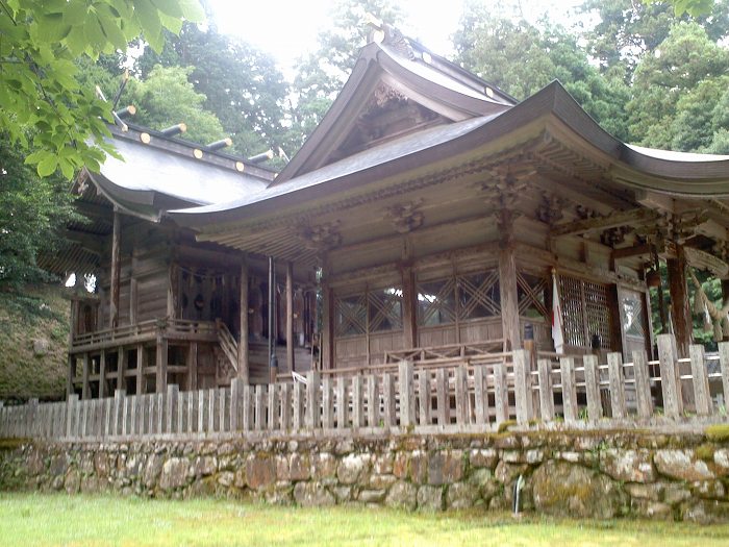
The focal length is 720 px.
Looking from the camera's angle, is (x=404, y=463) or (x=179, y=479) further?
(x=179, y=479)

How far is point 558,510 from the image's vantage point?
281 inches

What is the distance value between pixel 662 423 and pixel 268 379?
1283cm

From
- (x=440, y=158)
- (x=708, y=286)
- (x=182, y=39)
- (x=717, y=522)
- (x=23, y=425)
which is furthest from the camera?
(x=182, y=39)

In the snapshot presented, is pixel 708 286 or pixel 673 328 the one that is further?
pixel 708 286

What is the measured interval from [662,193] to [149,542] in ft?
26.1

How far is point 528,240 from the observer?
39.7ft

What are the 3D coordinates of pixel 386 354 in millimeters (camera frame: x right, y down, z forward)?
(391, 1419, 12602)

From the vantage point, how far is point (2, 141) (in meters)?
15.3

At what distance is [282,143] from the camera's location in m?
43.4

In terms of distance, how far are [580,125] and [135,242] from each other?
13602mm

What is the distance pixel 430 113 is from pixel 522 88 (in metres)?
20.7

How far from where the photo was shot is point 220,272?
755 inches

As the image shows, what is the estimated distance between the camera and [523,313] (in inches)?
469

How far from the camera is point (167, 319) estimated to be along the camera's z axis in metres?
16.9

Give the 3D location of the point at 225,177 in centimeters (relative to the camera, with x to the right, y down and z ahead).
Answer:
(-478, -330, 2481)

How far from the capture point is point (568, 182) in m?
12.0

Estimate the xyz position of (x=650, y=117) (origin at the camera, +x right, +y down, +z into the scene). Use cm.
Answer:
(1101, -602, 2778)

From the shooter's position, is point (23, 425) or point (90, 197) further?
point (90, 197)

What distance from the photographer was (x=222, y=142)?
25.5 metres

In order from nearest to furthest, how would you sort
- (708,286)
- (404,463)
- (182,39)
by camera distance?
(404,463)
(708,286)
(182,39)

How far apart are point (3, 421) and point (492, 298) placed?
10.7 metres

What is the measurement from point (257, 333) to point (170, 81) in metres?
24.5
